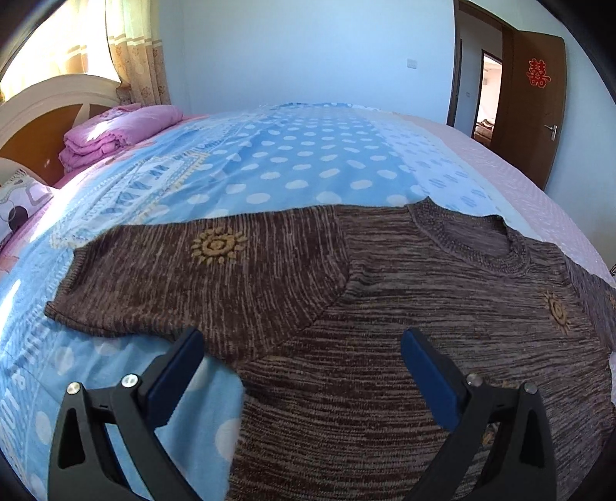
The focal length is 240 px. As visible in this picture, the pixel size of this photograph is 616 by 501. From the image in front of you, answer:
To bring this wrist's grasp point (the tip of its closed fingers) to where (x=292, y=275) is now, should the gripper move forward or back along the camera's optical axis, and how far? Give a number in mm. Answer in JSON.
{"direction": "forward", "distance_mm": 52}

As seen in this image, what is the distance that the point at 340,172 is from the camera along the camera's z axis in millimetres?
326

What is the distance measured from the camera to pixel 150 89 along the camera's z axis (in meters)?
1.002

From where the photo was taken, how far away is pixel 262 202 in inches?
10.83

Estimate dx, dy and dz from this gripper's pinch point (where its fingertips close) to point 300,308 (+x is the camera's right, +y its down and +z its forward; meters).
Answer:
(0.000, -0.003, 0.027)

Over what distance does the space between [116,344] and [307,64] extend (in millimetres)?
2181

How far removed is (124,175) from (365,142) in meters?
0.536

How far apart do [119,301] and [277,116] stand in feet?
2.536

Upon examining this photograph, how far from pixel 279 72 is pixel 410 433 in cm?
223.6

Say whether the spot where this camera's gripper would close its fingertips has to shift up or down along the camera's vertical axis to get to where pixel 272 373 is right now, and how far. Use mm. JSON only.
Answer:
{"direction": "down", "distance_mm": 28}

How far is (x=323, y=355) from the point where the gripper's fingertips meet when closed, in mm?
25

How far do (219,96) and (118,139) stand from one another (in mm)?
1476

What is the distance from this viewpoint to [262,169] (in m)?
0.352

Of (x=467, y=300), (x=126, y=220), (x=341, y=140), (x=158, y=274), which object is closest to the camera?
(x=467, y=300)

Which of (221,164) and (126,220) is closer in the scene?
(126,220)

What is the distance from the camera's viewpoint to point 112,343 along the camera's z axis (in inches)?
5.12

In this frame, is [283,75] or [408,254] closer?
[408,254]

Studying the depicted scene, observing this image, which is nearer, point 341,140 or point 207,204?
point 207,204

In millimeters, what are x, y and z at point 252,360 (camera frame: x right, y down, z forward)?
(-29, 58, 130)

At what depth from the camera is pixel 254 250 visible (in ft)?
0.683

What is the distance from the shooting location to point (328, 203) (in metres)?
0.264

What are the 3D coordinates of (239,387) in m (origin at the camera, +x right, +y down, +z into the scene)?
(-0.036, 0.074, 0.122)

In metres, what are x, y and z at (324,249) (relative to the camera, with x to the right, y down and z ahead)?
(0.020, -0.011, 0.199)

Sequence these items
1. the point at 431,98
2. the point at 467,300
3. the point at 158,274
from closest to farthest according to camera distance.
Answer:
the point at 467,300, the point at 158,274, the point at 431,98

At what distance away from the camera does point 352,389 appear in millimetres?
114

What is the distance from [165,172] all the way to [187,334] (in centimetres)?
38.4

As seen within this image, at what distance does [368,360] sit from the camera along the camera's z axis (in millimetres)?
127
